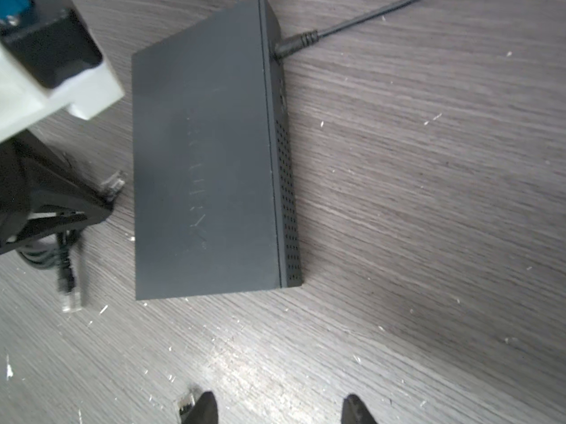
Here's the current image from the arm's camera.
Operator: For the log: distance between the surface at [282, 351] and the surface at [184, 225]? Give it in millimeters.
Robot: 89 millimetres
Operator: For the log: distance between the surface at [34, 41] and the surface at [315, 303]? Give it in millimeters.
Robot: 169 millimetres
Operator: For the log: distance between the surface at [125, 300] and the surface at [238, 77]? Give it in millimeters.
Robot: 167 millimetres
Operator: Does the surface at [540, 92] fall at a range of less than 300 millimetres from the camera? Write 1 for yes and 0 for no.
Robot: 1
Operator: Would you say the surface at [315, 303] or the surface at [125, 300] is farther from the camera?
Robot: the surface at [125, 300]
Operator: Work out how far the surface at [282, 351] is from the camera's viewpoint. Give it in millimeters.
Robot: 170 millimetres
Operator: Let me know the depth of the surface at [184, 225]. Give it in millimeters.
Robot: 178 millimetres
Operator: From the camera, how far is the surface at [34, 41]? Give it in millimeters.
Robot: 127 millimetres
